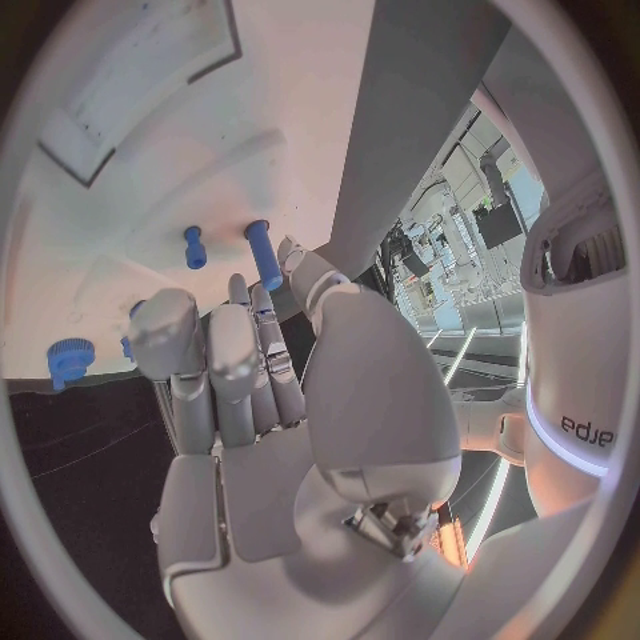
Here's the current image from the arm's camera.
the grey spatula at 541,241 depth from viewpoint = not visible
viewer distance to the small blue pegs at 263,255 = 125 mm
